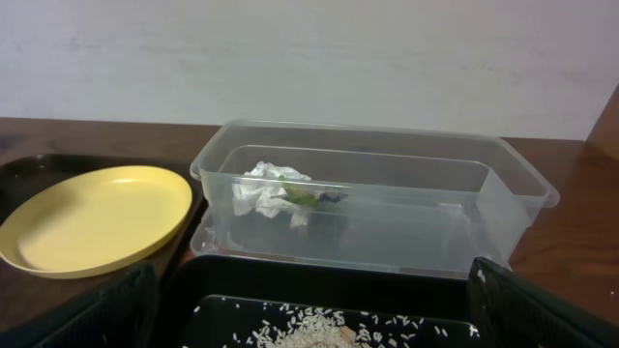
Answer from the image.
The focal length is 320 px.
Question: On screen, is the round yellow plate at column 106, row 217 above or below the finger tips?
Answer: above

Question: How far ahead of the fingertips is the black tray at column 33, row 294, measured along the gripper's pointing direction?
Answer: 13.0 cm

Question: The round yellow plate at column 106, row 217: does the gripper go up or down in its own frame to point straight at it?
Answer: down

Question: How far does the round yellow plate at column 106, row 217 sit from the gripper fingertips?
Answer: 35.6 cm

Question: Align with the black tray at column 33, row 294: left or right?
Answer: left

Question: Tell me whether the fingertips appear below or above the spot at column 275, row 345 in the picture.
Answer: above

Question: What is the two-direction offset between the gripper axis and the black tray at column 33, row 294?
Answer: left by 24.0 cm; down by 13.9 cm

